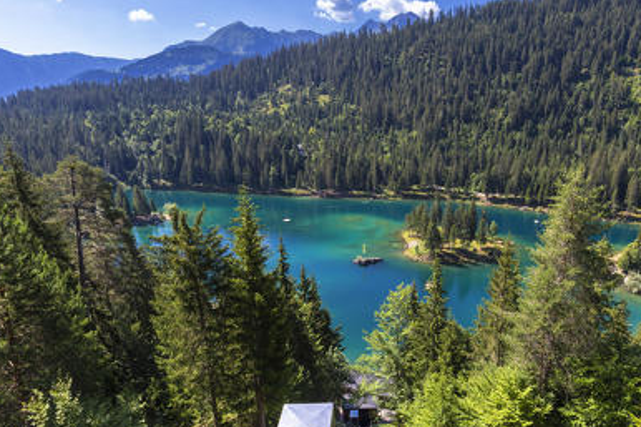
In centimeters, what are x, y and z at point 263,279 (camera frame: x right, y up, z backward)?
(-233, -300, -1747)

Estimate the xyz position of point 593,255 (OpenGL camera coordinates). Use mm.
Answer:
(10333, -1581, -13343)

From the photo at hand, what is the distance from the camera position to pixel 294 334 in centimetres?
2824

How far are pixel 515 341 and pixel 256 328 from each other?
11.0m

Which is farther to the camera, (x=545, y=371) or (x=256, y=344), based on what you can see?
(x=256, y=344)

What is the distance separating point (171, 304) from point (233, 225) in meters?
4.52

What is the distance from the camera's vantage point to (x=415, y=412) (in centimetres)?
2021

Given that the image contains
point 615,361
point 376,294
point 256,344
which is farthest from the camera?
point 376,294

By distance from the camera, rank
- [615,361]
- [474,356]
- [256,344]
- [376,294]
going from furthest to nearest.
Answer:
[376,294] → [474,356] → [256,344] → [615,361]

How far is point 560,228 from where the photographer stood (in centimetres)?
1358

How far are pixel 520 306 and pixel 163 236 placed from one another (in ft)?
47.4

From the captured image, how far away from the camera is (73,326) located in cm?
1647

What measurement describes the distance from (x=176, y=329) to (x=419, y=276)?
61.0 meters

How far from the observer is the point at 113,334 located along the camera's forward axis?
25.9 metres

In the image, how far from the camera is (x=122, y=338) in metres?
25.5

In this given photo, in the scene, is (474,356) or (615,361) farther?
(474,356)

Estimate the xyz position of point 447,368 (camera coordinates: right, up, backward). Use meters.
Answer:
(7.73, -9.42, -22.10)

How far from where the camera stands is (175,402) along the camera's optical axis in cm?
2156

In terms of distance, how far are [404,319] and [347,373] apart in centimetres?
1049

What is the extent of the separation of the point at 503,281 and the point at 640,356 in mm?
10899

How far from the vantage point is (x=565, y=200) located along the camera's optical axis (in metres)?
13.6

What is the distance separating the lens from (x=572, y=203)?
13.5 m

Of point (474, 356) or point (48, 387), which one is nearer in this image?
point (48, 387)
